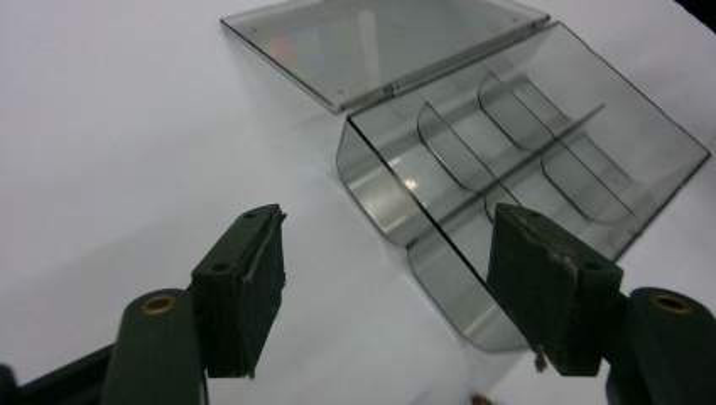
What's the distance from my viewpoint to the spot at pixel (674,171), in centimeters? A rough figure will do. It's roughly 23 cm from the lens.
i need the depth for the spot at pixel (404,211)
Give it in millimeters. It's 164 mm away.
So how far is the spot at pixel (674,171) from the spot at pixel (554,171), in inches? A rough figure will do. About 3 in apart.
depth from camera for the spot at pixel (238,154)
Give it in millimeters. Around 198 mm.
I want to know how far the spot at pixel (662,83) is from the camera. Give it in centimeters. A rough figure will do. 34 cm, roughly.
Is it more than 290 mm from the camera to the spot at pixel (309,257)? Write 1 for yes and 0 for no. 0
